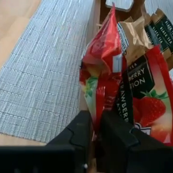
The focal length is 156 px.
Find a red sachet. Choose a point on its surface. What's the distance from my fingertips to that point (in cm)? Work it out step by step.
Where the fingertips would meet: pixel (95, 113), depth ≈ 10.9 cm
Red sachet: pixel (101, 62), depth ≈ 10.0 cm
Ahead = object depth − fingertip depth = 10.0 − 10.9 = -0.9 cm
Right of the fingertips ≈ 0.3 cm
Down from the fingertips ≈ -3.4 cm
Total distance = √(ahead² + right² + down²) = √((-0.9)² + 0.3² + (-3.4)²) = 3.5 cm
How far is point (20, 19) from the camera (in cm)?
24.2
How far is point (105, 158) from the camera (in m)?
0.088
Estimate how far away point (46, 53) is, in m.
0.215
